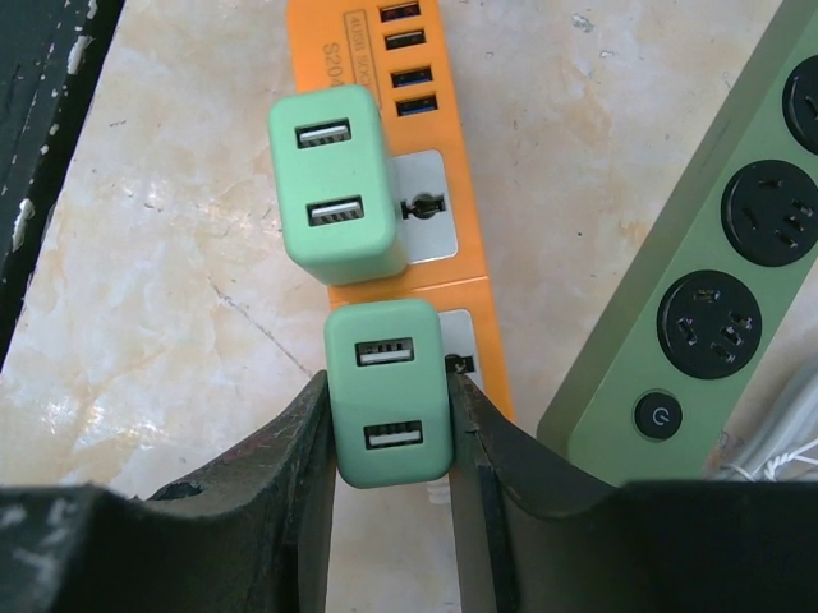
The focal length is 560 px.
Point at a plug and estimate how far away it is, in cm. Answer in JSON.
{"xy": [380, 335], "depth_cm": 11.9}
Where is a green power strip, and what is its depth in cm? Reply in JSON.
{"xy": [662, 369], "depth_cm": 18.3}
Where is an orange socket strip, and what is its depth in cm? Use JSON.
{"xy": [339, 31], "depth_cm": 17.1}
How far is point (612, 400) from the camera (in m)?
0.181
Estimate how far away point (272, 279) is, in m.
0.201
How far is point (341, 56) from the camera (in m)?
0.171
